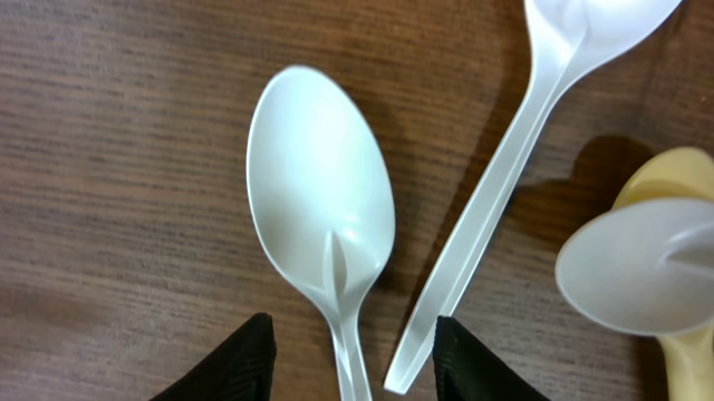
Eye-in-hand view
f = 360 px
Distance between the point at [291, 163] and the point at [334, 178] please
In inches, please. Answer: approximately 0.5 in
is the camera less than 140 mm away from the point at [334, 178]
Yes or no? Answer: yes
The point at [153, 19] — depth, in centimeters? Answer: approximately 9.7 cm
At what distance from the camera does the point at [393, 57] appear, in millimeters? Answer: approximately 98 mm
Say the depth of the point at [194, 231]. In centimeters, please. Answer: approximately 10.8 cm
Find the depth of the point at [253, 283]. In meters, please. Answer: approximately 0.112 m
